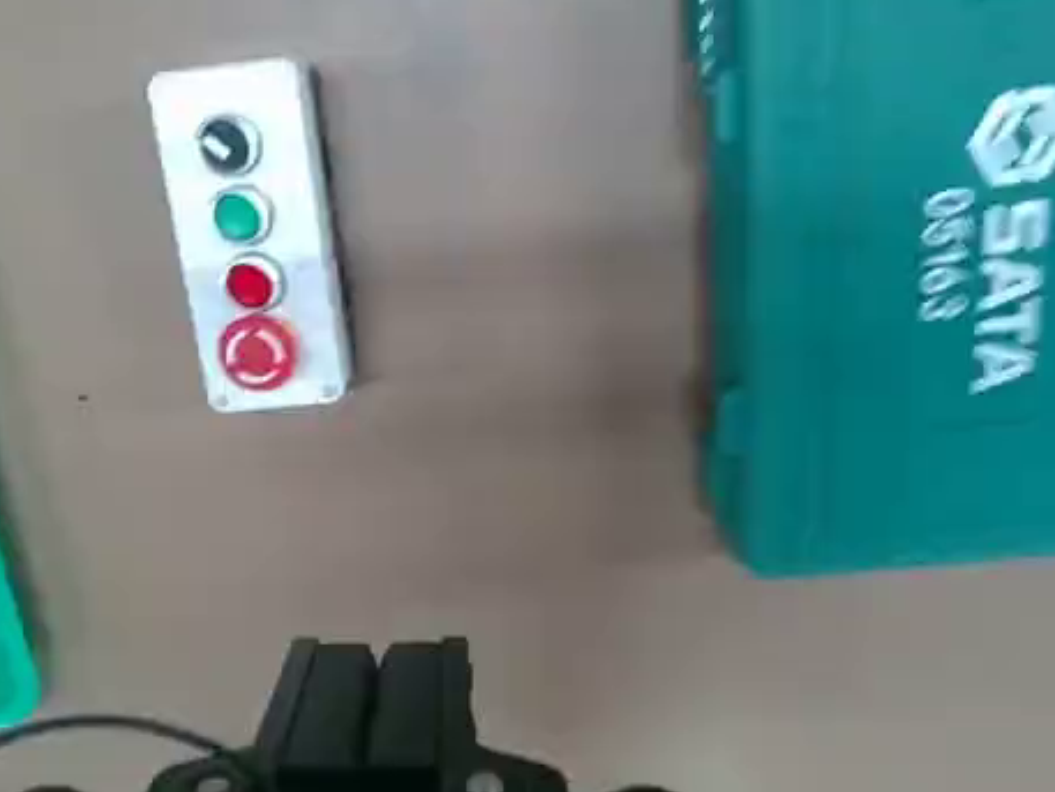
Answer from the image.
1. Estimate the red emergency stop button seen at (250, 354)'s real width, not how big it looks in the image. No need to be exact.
About 40 millimeters across.
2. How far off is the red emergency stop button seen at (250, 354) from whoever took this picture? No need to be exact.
That's 441 millimeters.
